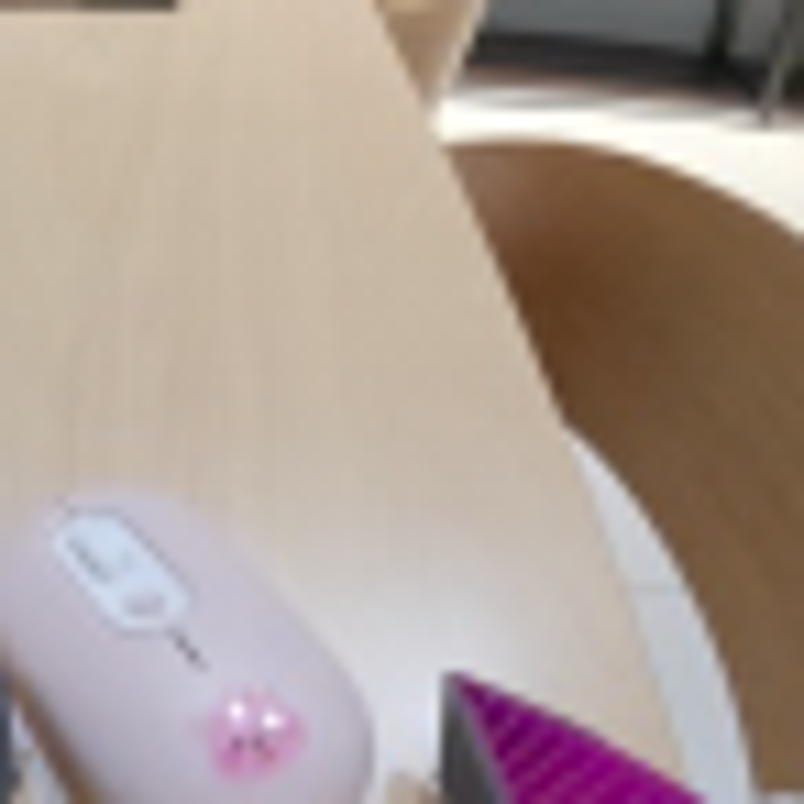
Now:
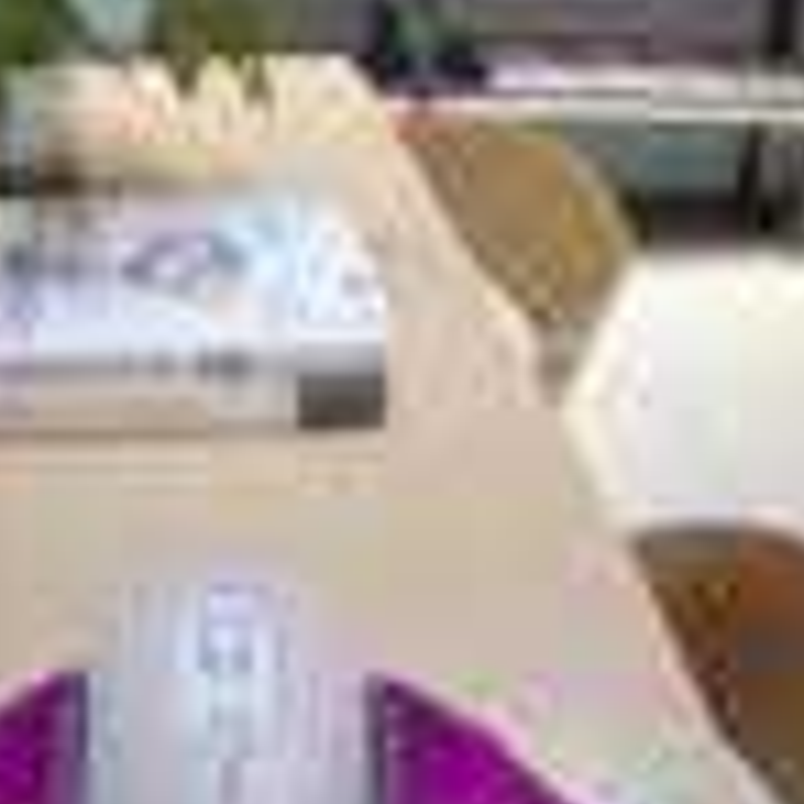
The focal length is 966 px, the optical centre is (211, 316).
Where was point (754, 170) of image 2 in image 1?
[726, 34]
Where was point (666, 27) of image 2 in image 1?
out of view
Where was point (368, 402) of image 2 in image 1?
out of view
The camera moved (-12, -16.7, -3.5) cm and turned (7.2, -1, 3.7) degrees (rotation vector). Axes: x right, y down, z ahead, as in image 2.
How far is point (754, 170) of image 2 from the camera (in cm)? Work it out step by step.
Match in image 1: (726, 34)
Lens distortion: too large to triangulate
Estimated depth ≈ 238.7 cm
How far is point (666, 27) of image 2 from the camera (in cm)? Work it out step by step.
Match in image 1: out of view, so can't triangulate
Estimated depth ≈ 221.4 cm
